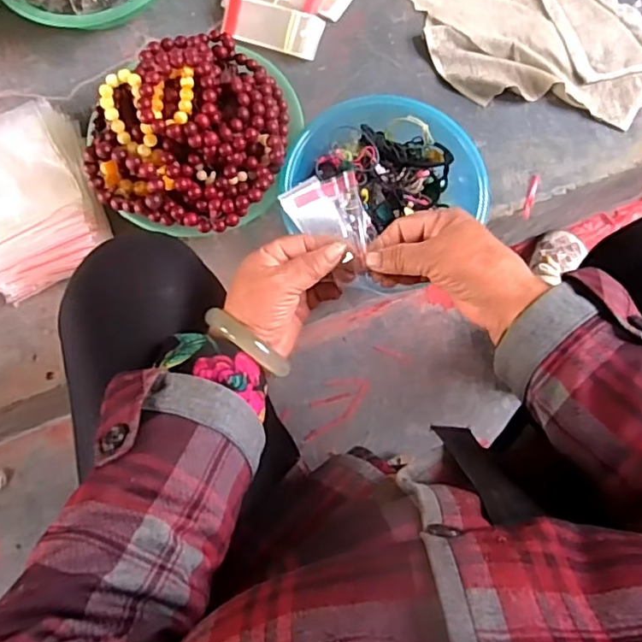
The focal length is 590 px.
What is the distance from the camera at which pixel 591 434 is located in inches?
13.87

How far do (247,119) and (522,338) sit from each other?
376 millimetres

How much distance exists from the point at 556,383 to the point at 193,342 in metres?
0.244

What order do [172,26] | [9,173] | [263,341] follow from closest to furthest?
[263,341], [9,173], [172,26]

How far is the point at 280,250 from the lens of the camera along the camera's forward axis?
1.471 feet

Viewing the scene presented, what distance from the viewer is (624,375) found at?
1.142 feet

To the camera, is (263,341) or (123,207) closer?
(263,341)

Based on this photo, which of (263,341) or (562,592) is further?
(263,341)

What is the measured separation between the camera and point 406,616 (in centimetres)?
24.0

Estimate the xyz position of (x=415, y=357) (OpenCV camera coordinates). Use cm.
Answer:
(14.1, 4.9, 86.8)

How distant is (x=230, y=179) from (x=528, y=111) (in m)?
0.398

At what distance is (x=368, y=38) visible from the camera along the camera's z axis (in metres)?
0.747

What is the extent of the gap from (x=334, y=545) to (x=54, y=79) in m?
0.704

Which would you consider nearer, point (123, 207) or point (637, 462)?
point (637, 462)

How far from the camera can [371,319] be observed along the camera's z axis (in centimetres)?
87.5

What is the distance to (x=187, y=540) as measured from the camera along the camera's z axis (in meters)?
0.361

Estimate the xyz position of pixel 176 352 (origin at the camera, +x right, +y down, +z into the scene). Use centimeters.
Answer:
(-10.1, 1.9, 42.1)

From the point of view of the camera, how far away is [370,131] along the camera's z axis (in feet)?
2.188

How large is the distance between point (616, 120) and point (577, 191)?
0.108 metres

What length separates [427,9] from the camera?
0.748 m

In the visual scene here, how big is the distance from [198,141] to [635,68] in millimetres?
575

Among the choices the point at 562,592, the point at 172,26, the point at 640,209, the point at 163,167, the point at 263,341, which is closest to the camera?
the point at 562,592

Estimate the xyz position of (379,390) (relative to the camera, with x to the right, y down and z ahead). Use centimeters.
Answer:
(8.7, 9.5, 86.4)
